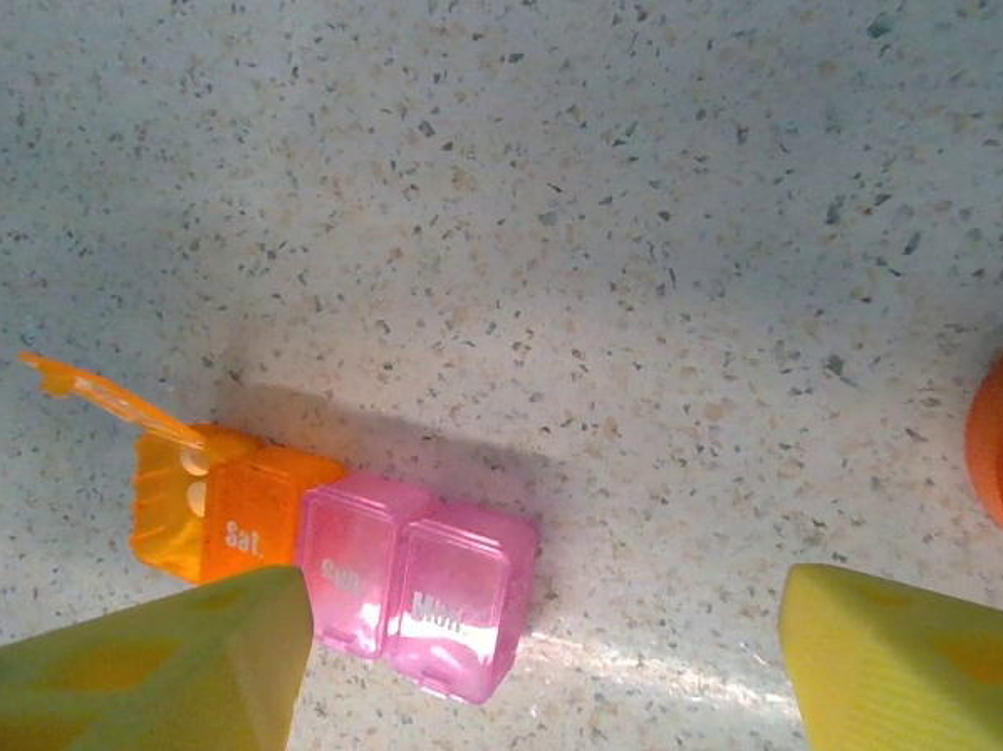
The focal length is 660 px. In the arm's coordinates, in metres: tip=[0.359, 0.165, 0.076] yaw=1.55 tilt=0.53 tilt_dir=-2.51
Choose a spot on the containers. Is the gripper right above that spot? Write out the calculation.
Containers: pixel (331, 560)
Going straight down, the gripper lands at: (636, 488)
Offset right in the picture ≈ -0.070 m
Offset up in the picture ≈ -0.017 m
Picture right, in the arm's axes = (cos(yaw), sin(yaw)) = (cos(1.55), sin(1.55)) = (0.021, 1.000)
Picture up, in the arm's axes = (-sin(yaw), cos(yaw)) = (-1.000, 0.021)
Move = offset right × picture right + offset up × picture up = -0.070 × (0.021, 1.000) + (-0.017) × (-1.000, 0.021) = (0.016, -0.070) m
New position = tip + move = (0.359, 0.165) + (0.016, -0.070) = (0.375, 0.095) m
Length of the move = √(0.016² + (-0.070)²) = 0.072 m
Lined up (within 0.02 m)? 0.072 ≥ 0.02, so no
